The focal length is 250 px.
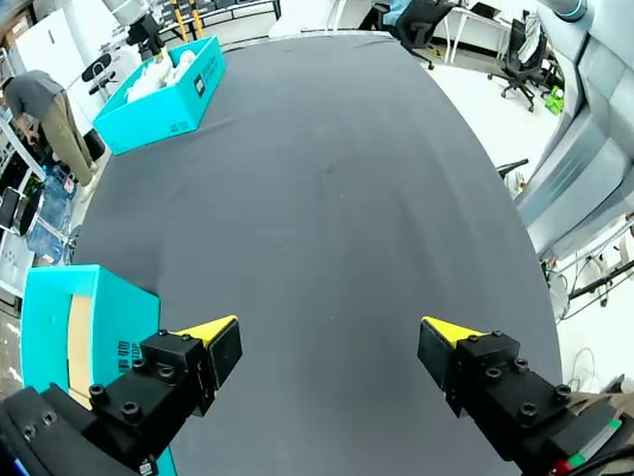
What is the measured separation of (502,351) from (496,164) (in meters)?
1.89

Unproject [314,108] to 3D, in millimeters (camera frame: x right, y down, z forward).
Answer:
(-8, -294, 521)

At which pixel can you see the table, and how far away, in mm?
[309, 148], 460 mm

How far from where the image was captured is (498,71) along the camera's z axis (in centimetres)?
218.0

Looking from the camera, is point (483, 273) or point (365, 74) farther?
point (365, 74)

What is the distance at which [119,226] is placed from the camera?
0.41 meters

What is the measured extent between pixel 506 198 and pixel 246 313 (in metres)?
0.51

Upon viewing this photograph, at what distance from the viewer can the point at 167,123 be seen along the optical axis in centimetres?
47.9

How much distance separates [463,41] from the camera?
7.697 ft

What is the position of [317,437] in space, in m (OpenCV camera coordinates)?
(-0.004, 0.257, 0.249)

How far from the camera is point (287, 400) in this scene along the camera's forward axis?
0.898 ft

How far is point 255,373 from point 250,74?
2.520 feet

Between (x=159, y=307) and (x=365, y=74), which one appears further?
(x=365, y=74)

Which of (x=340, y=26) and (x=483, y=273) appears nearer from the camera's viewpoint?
(x=483, y=273)

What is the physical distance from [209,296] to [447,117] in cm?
62.7

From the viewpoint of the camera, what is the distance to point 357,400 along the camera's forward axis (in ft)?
0.88

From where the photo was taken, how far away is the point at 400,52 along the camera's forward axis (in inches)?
26.91

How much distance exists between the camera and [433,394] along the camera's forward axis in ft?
0.86
